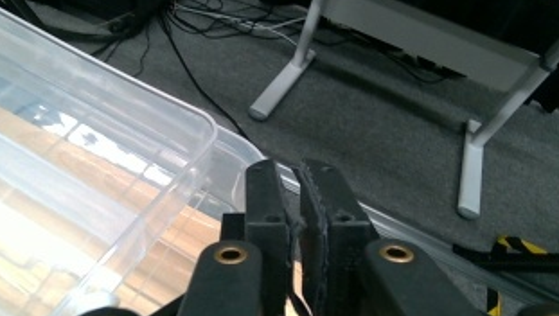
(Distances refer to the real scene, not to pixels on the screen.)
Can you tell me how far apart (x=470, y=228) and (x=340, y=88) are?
27.67 inches

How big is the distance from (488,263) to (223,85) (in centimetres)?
103.4

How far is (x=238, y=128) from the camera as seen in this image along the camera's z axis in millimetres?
1329

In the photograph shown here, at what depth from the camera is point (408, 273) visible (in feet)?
0.216

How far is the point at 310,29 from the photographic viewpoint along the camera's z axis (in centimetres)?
147.0

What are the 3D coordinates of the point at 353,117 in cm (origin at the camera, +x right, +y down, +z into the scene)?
(27.8, -15.4, 150.8)

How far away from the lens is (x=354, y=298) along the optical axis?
8.1 cm

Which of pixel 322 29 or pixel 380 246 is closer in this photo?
pixel 380 246

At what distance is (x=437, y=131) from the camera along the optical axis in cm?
156.9

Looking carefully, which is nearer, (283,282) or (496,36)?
(283,282)

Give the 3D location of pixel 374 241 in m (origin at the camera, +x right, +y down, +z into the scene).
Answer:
(0.018, 0.016, 0.075)

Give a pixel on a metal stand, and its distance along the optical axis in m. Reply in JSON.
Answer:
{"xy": [380, 29], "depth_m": 1.417}

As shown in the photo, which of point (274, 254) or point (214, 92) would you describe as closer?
point (274, 254)

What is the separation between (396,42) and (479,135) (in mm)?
466

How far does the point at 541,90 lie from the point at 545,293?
0.991m

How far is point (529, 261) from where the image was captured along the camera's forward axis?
3.566 feet

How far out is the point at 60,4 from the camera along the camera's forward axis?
1452 millimetres

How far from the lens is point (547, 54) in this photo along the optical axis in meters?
1.239
